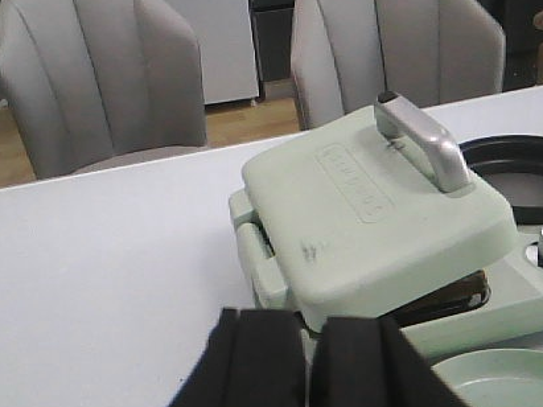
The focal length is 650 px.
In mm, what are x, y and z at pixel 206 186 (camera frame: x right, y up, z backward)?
(-83, 21, -837)

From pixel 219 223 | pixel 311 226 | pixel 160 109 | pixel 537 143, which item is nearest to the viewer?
pixel 311 226

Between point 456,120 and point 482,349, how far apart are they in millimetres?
536

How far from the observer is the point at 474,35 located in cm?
138.5

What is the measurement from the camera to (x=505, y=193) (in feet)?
2.020

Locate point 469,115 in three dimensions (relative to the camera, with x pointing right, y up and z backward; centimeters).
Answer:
(30.2, 13.4, -97.2)

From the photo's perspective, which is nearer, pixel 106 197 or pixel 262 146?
pixel 106 197

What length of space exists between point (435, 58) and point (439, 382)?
1.446 meters

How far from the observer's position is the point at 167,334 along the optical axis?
1.873 feet

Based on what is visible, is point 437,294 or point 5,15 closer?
point 437,294

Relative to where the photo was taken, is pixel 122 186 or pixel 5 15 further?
pixel 5 15

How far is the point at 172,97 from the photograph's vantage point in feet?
5.718

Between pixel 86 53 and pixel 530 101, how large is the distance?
1148 millimetres

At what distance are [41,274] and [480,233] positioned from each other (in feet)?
1.505

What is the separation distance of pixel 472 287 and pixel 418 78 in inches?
42.55

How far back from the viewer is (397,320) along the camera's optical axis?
0.453 metres

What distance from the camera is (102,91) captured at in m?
1.741

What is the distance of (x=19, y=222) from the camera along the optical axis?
80.1cm

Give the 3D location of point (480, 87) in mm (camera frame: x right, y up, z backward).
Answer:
(460, 255, -1408)

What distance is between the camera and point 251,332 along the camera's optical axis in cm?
10.5

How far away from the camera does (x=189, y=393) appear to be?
0.088 meters

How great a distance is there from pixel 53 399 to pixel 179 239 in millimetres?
245

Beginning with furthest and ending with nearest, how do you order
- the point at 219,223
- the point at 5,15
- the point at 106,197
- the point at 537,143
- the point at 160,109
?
the point at 160,109, the point at 5,15, the point at 106,197, the point at 219,223, the point at 537,143
